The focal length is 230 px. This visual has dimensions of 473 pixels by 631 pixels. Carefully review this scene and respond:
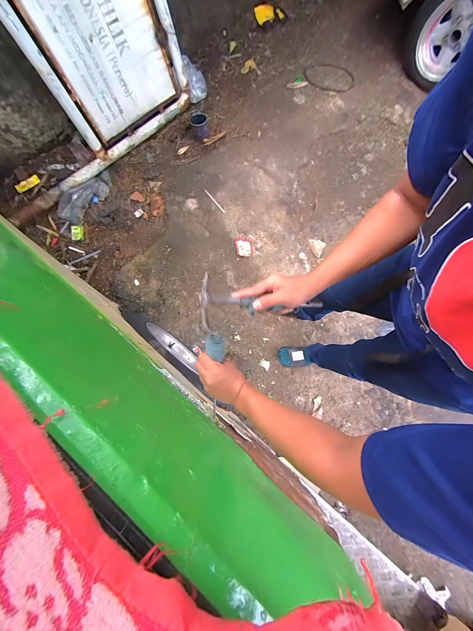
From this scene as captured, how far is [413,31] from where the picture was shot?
1.27 m

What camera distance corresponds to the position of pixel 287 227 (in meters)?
1.29

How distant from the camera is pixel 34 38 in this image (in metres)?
0.86

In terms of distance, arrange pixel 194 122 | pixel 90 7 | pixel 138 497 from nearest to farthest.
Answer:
pixel 138 497 → pixel 90 7 → pixel 194 122

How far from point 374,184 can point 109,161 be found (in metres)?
1.54

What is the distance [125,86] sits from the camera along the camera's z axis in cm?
112.8

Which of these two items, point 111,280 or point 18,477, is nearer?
point 18,477

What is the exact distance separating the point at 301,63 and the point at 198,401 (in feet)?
6.76

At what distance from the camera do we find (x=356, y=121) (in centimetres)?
140.4

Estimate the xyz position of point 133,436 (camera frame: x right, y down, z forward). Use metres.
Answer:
(-0.123, 0.145, 0.270)

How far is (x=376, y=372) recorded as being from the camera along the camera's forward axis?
0.57 metres

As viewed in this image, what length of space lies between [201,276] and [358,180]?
114.8 cm

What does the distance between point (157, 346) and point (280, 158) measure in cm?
129.2

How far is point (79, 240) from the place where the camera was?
122.7cm

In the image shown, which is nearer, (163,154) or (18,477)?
(18,477)

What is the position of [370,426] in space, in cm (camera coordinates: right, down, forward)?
(66.1, 54.9, 111.4)

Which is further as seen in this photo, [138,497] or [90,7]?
[90,7]

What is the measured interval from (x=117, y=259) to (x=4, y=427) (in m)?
1.20

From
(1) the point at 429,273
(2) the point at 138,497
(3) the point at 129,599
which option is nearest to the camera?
(3) the point at 129,599

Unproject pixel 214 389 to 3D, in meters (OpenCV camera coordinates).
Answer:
(-0.042, 0.143, 0.438)

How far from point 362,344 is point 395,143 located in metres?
1.47

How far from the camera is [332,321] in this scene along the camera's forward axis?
1.22 metres

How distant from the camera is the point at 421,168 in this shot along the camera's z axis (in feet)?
1.02
